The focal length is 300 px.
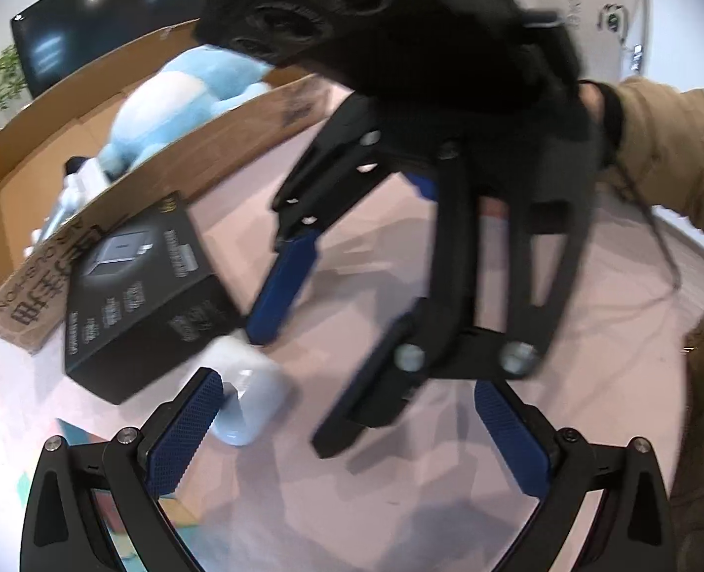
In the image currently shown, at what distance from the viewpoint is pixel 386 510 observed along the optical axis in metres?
0.108

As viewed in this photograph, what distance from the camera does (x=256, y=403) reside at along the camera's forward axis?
0.130m

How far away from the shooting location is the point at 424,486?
11.4cm

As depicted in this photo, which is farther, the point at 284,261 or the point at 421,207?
the point at 421,207

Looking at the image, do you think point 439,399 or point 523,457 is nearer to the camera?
point 523,457

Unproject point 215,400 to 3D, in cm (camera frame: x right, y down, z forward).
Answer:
(-5.5, 4.6, 10.7)

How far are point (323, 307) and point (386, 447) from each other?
8.8 cm

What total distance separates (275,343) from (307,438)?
5.8 cm

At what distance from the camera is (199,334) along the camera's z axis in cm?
15.3

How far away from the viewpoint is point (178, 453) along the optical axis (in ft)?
0.236

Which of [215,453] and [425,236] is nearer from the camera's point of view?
[215,453]

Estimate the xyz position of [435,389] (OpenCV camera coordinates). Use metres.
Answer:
(0.043, 0.053, 0.145)

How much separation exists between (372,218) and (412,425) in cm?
15.1

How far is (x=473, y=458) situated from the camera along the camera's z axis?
121 mm

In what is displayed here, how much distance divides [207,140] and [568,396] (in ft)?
1.018

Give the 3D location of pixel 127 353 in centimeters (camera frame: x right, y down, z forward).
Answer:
(-11.7, 3.6, 12.4)

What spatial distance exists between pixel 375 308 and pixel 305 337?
44mm

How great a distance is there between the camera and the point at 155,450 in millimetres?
60

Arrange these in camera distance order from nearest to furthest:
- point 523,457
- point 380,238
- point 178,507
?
1. point 523,457
2. point 178,507
3. point 380,238

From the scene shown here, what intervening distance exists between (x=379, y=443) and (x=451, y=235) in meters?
0.103

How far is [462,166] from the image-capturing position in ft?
0.258

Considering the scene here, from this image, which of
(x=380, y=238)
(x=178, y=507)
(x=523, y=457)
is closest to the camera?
(x=523, y=457)

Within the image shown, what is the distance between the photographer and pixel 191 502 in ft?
0.351
